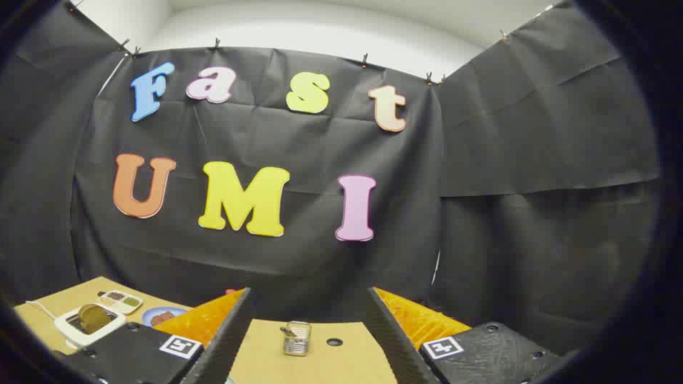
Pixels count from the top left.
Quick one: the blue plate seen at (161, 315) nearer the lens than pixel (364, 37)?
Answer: yes
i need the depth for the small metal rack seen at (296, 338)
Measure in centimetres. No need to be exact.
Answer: 53 centimetres
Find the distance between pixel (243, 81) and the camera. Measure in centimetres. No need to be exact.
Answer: 90 centimetres
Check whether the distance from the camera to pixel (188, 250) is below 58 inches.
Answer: yes
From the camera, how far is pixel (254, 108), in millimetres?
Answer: 908 millimetres
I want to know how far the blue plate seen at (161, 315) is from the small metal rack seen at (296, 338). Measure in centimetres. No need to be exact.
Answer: 49 centimetres
